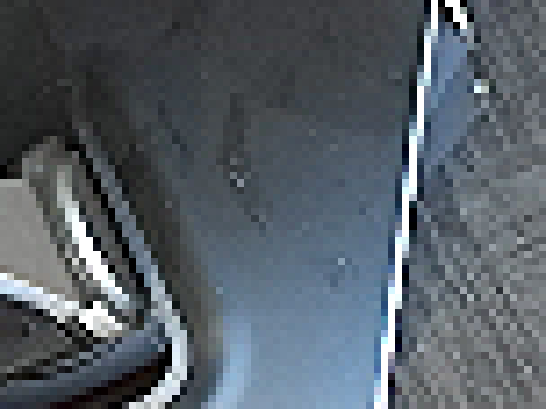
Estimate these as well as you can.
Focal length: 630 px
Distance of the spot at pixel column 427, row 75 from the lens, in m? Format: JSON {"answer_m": 0.382}
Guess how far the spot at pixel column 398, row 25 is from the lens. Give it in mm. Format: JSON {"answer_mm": 386}
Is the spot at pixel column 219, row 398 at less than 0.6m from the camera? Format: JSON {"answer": true}
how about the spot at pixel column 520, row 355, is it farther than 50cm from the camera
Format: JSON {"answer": true}
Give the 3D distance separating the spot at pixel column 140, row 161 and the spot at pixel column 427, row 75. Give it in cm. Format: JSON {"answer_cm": 17.6}
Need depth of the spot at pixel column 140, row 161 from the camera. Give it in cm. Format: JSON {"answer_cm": 39.4}
